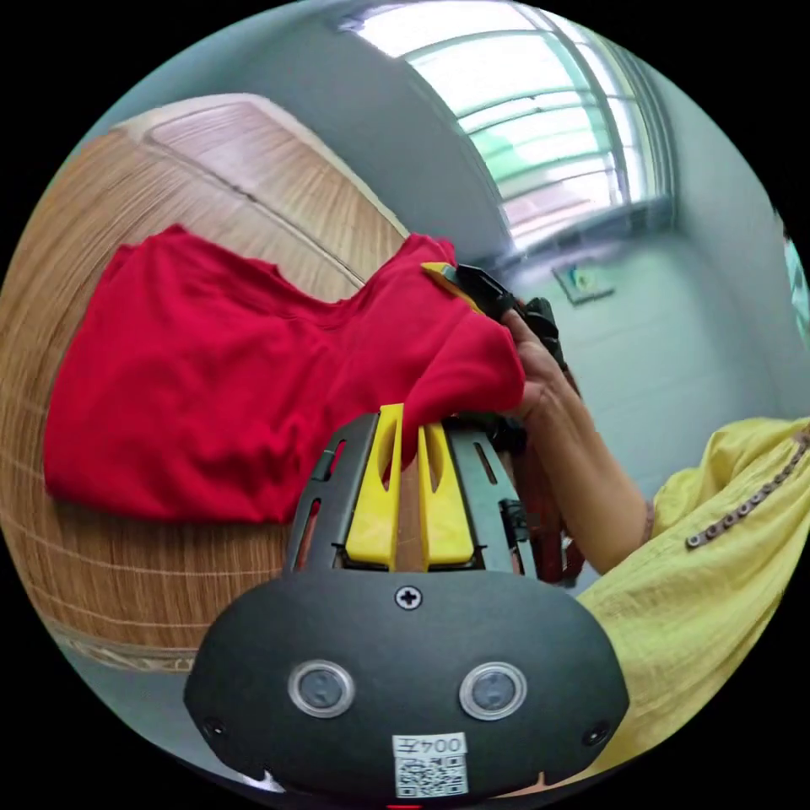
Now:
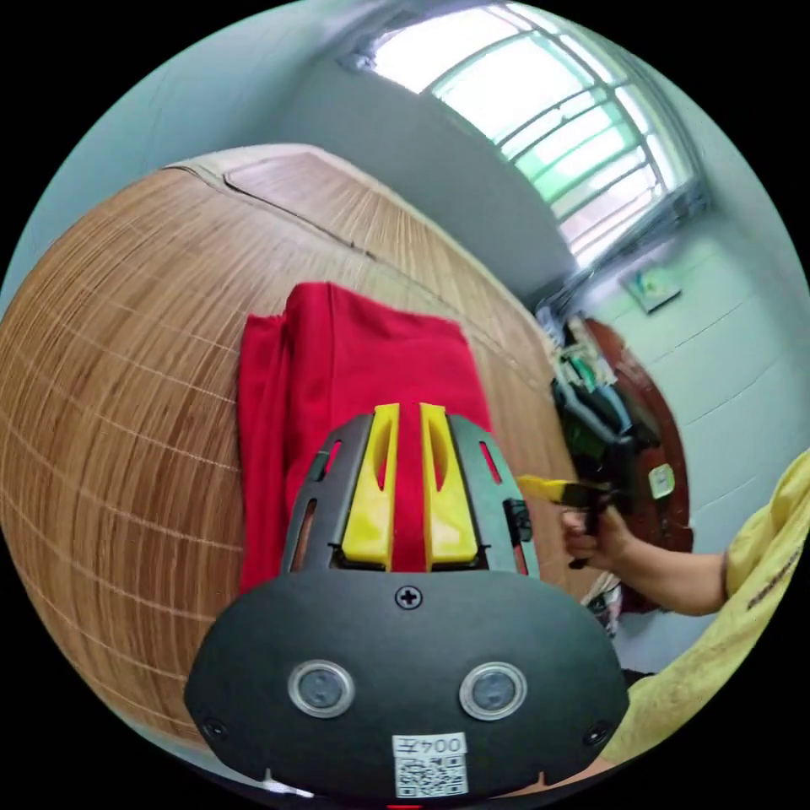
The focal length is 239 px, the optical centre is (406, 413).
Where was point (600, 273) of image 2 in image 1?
[533, 259]
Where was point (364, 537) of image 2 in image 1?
moved
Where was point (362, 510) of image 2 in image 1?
moved
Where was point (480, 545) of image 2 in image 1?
on the gripper
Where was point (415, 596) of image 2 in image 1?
on the gripper
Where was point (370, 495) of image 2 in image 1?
moved
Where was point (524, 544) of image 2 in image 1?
on the gripper
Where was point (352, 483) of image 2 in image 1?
moved
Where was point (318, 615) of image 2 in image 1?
on the gripper
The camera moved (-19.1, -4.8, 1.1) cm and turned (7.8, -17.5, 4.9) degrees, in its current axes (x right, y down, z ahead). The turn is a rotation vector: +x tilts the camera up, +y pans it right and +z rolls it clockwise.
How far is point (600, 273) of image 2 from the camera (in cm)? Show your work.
In image 1: (533, 259)
Lens distortion: too large to triangulate
Depth ≈ 153.1 cm
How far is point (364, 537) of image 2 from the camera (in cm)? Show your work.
In image 1: it moved, so can't triangulate
Depth ≈ 6.5 cm
